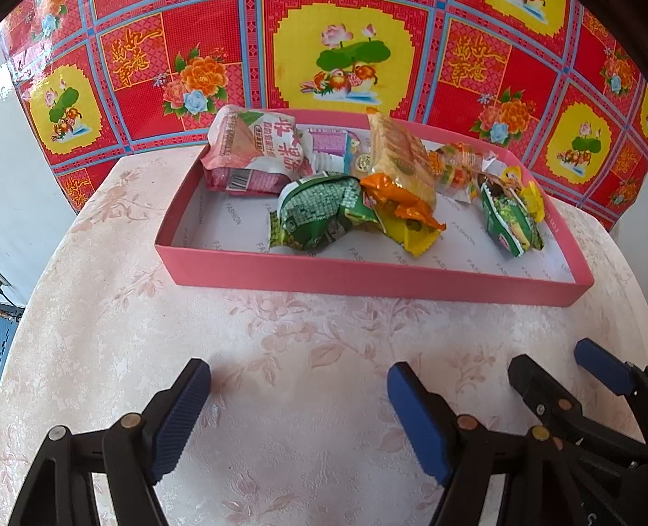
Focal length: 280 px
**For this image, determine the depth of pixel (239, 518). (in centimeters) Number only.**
7.8

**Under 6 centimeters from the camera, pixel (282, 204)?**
No

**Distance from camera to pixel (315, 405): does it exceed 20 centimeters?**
No

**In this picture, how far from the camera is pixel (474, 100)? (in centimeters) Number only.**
20.6

